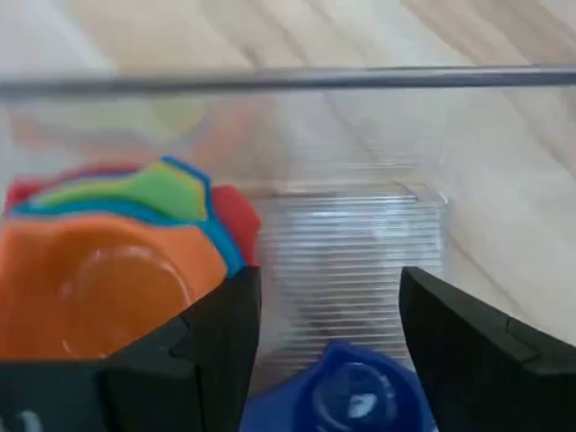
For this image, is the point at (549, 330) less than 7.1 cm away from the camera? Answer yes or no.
No.
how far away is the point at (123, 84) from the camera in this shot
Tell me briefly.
From the lens, the point at (123, 84) is about 17.5 cm away.
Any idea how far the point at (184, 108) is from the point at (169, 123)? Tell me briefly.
The distance of the point at (184, 108) from the point at (169, 123) is about 0.9 cm.
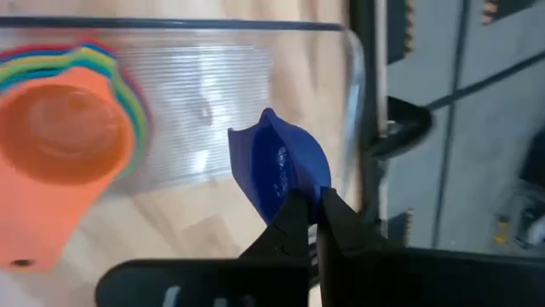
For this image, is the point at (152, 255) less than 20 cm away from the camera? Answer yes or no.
No.
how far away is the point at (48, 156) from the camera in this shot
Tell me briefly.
From the lens, the point at (48, 156) is about 20.4 cm away.
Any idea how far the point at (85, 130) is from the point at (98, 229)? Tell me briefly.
The distance of the point at (85, 130) from the point at (98, 229) is about 9.3 cm.
